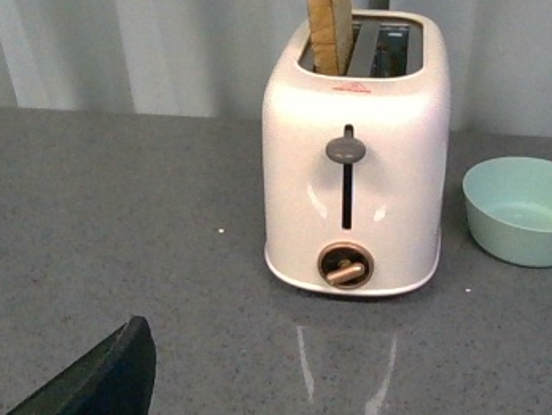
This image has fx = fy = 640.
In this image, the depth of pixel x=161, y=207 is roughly 24 inches.
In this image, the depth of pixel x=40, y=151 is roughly 29 inches.
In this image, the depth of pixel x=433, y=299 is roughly 19 inches.
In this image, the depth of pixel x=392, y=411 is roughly 15 inches.
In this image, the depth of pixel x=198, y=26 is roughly 28 inches.
